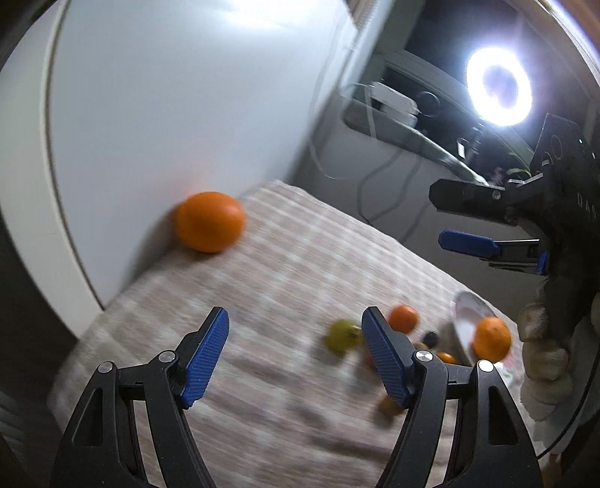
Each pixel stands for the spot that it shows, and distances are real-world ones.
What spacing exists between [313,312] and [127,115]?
23.0 cm

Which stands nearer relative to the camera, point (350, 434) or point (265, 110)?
point (350, 434)

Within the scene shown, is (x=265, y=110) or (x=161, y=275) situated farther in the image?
(x=265, y=110)

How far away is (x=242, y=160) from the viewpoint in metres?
0.30

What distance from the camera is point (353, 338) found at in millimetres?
186

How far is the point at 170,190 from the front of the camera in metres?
0.19

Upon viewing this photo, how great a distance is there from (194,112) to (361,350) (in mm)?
271

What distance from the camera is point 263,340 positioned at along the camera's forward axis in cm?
18.1

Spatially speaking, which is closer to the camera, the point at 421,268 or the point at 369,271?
the point at 369,271

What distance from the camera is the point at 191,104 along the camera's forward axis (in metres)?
0.15

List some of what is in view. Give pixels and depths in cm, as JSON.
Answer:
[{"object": "white panel", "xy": [180, 113], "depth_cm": 14.9}, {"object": "big orange", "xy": [209, 222], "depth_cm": 20.8}]

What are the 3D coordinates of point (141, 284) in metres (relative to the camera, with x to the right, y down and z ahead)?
(-0.142, 0.032, 0.176)

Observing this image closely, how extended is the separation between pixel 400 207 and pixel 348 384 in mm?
552

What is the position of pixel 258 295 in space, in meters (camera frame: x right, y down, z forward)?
(-0.036, 0.044, 0.213)

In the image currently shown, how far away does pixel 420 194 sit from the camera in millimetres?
562

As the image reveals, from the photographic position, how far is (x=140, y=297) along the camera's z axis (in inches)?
6.53

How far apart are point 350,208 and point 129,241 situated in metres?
0.58

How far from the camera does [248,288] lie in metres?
0.22
